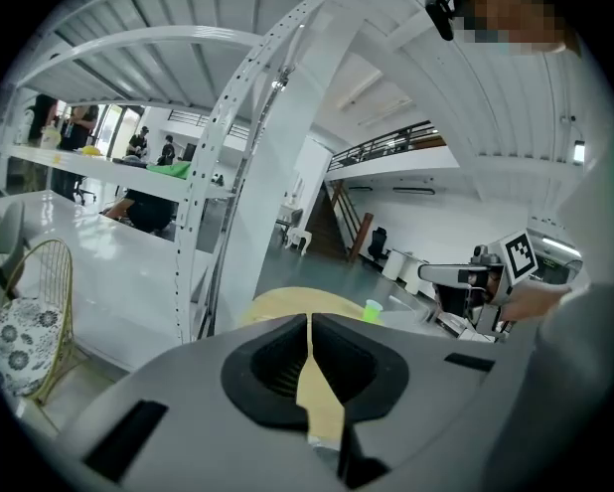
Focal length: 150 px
**Question:** distance between the point at (x=373, y=311) and the spot at pixel (x=302, y=219)? Round it. Tell me briefly.
**Answer:** My estimate is 270cm.

**Question:** Does the spot at pixel (x=302, y=300) lie farther from the camera than the spot at pixel (x=287, y=204)? Answer yes or no.
**Answer:** no

**Question:** How far is the spot at pixel (x=302, y=236) from where the picture was taken? Round it. Tell me briefly.
**Answer:** It's roughly 294cm from the lens.

**Question:** So which is further, the spot at pixel (x=417, y=196) or the point at (x=373, y=311)? Tell me briefly.
**Answer:** The spot at pixel (x=417, y=196) lies farther out.

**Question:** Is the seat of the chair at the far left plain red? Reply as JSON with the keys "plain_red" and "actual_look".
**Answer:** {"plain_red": false, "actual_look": "white with a dark floral pattern"}

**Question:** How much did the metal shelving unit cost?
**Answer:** The photo can't show what the shelving cost.

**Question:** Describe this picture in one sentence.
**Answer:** A fisheye view over a gripper with black fingertips shows a large white indoor space with metal shelving, a patterned chair, a staircase, a few people in the background and another device with a black-and-white marker on the right.

